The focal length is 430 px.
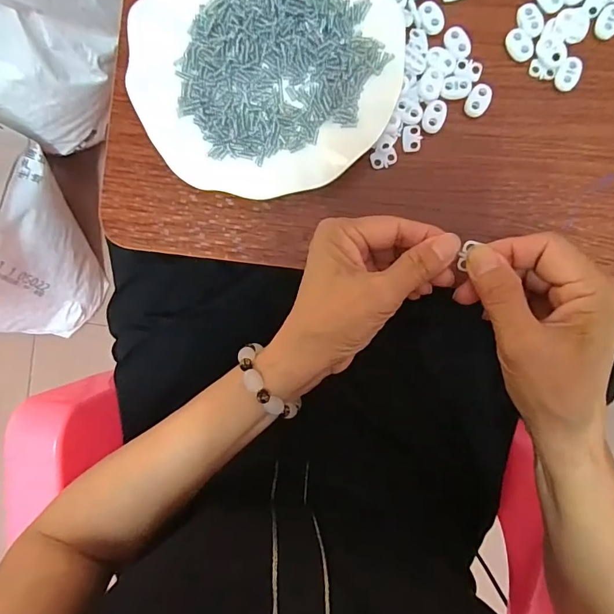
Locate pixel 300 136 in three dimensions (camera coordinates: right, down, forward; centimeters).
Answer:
(-0.5, -12.1, 31.5)

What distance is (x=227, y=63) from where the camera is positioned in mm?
316

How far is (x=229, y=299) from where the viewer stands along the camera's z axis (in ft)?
1.558

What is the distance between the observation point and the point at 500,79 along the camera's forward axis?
1.035 ft

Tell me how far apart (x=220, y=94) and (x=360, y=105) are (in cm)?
10.0

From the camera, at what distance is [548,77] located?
1.023ft

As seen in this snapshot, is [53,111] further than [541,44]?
Yes

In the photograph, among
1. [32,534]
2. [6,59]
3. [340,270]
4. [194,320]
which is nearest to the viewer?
[340,270]

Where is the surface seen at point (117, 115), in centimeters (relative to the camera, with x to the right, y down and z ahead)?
(-14.0, -14.1, 32.8)

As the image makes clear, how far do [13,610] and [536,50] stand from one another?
473mm

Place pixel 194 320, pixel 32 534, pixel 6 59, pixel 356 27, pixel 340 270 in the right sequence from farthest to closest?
1. pixel 6 59
2. pixel 194 320
3. pixel 356 27
4. pixel 32 534
5. pixel 340 270

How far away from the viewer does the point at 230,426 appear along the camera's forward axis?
26.5 centimetres

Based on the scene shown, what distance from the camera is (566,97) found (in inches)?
12.26

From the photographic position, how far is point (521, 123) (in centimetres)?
31.6

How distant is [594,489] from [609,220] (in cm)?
18.4

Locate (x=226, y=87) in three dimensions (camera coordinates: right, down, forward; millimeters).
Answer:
(-58, -157, 317)

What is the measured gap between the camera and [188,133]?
1.023ft

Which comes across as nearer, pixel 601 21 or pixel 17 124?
pixel 601 21

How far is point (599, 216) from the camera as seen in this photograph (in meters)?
0.310

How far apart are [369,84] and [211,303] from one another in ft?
0.872

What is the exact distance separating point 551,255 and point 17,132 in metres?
0.713

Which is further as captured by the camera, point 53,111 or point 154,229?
point 53,111

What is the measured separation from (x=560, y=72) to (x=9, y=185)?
70.2 cm
